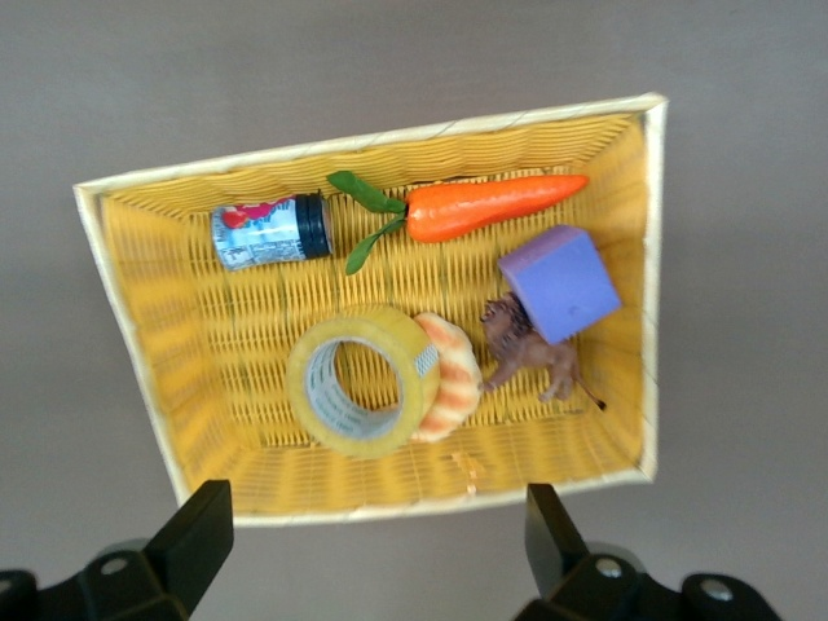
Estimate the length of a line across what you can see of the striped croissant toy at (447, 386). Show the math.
Real size ≈ 9.7 cm
Edges: (447, 436), (448, 323)
Apparent size = √((448 − 447)² + (436 − 323)²) = 113 px
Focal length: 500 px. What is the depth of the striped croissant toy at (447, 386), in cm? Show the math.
Distance from the camera = focal length × real size / apparent size = 500 × 9.7 / 113 = 42.9 cm
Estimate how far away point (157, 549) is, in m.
0.11
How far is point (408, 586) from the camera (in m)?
0.50
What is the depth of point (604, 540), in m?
0.49
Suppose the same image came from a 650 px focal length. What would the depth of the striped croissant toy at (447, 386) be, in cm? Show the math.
Distance from the camera = focal length × real size / apparent size = 650 × 9.7 / 113 = 55.8 cm
